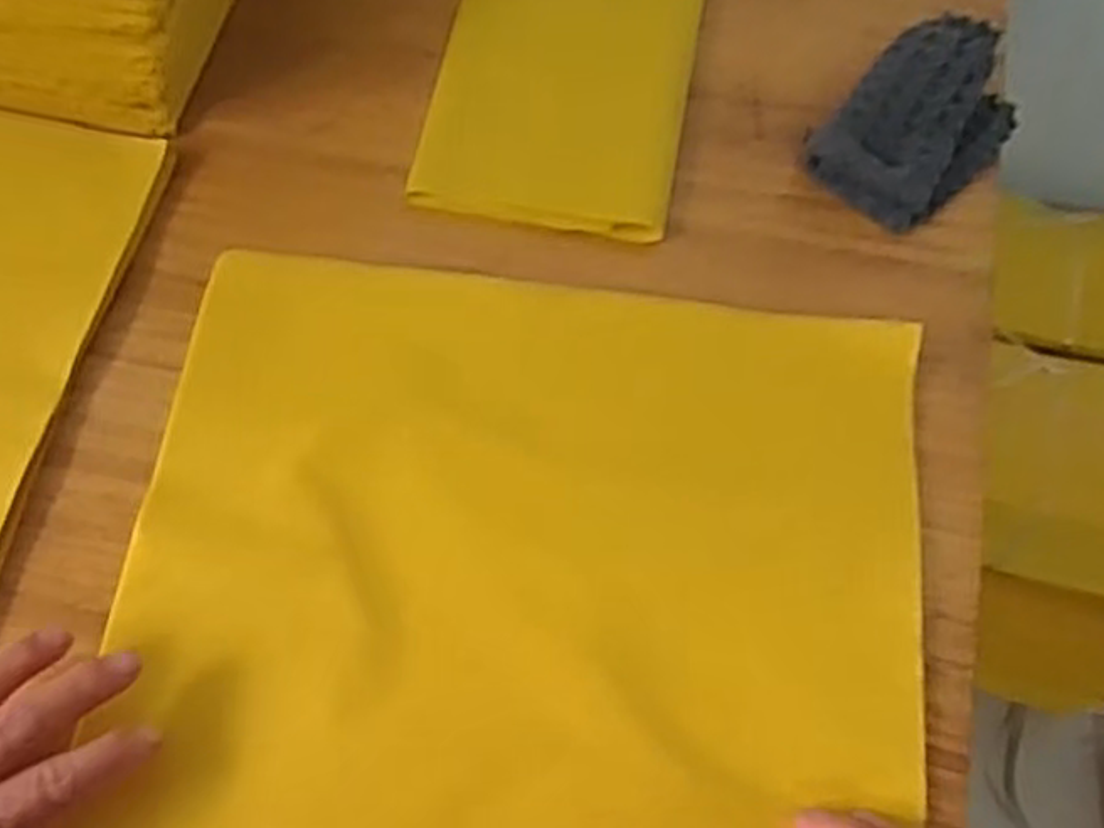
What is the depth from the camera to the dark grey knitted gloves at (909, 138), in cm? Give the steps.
Edge pixels: (1000, 30), (846, 205)
Physical size across the view ≈ 11.2 cm
Size in pixels = √((1000 − 846)² + (205 − 30)²) = 233 px
Focal length ≈ 1100 px
Distance from the camera = focal length × physical size / size in pixels = 1100 × 11.2 / 233 = 52.9 cm
